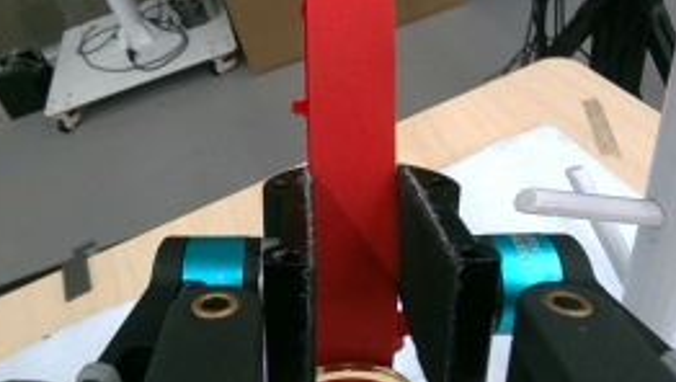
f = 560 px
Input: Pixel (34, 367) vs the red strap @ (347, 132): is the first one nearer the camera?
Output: No
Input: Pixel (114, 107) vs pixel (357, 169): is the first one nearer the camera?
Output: No
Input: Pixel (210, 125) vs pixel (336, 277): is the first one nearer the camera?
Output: No
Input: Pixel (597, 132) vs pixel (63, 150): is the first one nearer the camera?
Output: Yes
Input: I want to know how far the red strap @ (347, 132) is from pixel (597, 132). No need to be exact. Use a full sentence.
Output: The vector from the red strap @ (347, 132) to pixel (597, 132) has a length of 36 cm.
